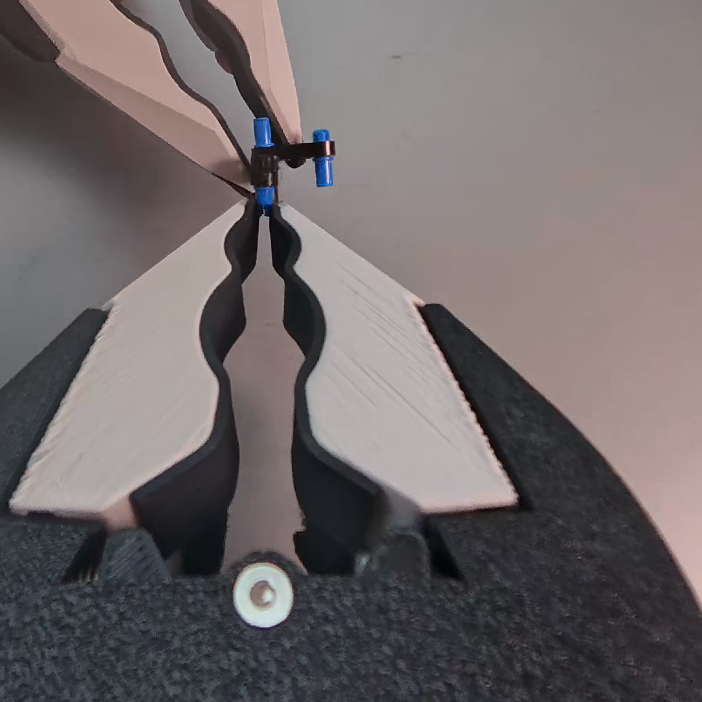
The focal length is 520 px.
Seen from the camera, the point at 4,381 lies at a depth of 17 centimeters.
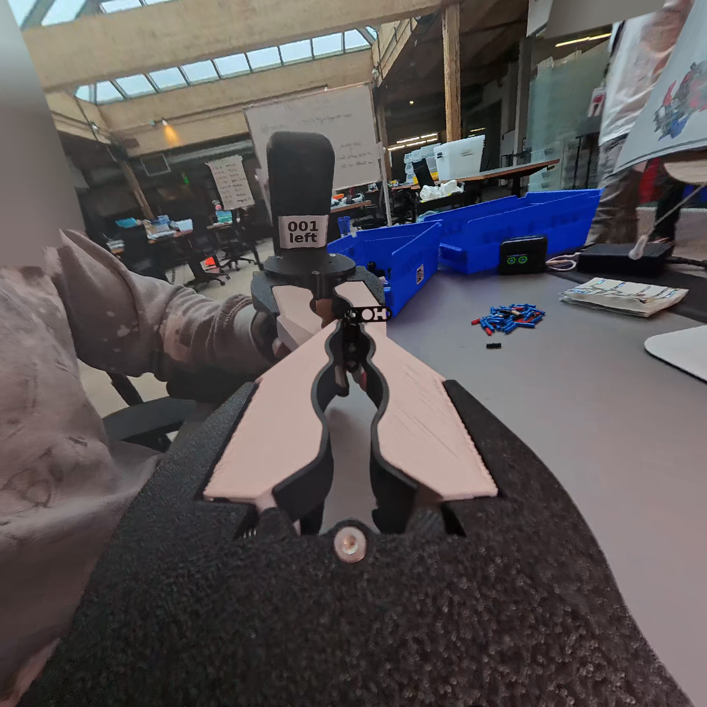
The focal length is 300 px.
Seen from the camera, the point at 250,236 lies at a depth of 420 centimeters.
